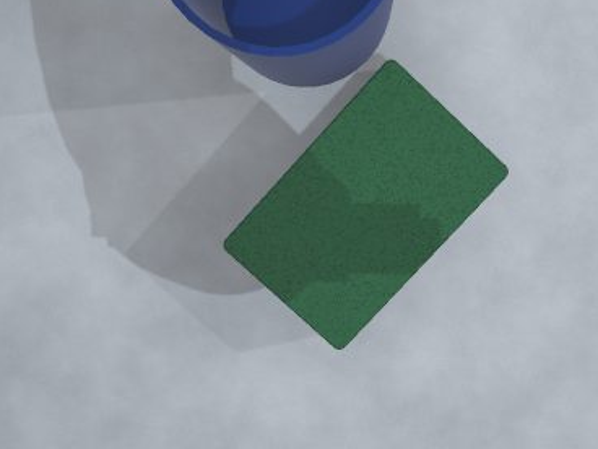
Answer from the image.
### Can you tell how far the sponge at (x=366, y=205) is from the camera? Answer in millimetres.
about 312 mm

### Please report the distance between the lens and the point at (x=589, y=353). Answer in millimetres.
about 346 mm

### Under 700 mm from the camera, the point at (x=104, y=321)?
yes

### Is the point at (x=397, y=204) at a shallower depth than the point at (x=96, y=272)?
yes

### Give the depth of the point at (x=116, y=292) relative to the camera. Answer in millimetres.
about 365 mm

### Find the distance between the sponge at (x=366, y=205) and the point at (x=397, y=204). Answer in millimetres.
about 14 mm

